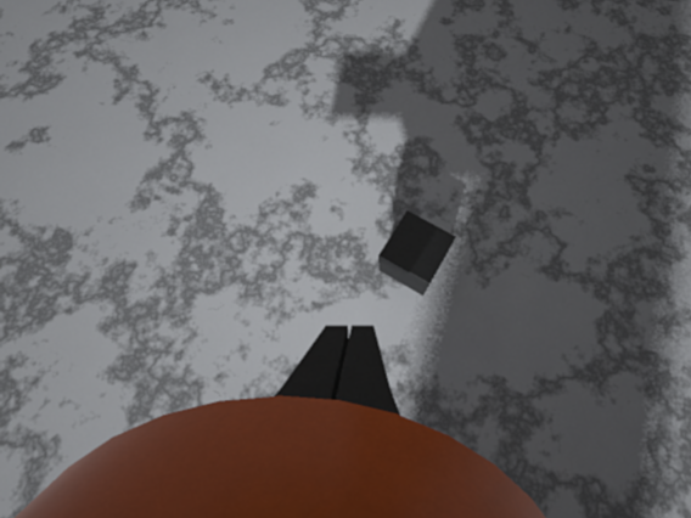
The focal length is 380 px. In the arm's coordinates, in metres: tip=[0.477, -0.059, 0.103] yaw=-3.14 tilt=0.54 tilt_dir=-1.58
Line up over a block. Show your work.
Block: at (415, 252)
Where the gripper would land: (359, 359)
Gap right in the picture ≈ 0.024 m
Gap up in the picture ≈ 0.041 m
Picture right, in the arm's axes = (cos(yaw), sin(yaw)) = (cos(-3.14), sin(-3.14)) = (-1.000, -0.002)
Picture up, in the arm's axes = (-sin(yaw), cos(yaw)) = (0.002, -1.000)
Move = gap right × picture right + gap up × picture up = 0.024 × (-1.000, -0.002) + 0.041 × (0.002, -1.000) = (-0.024, -0.041) m
Goal = tip + move = (0.477, -0.059) + (-0.024, -0.041) = (0.453, -0.100) m
Distance to move = √((-0.024)² + (-0.041)²) = 0.048 m
Lined up before the move (within 0.02 m)? 0.048 ≥ 0.02, so no
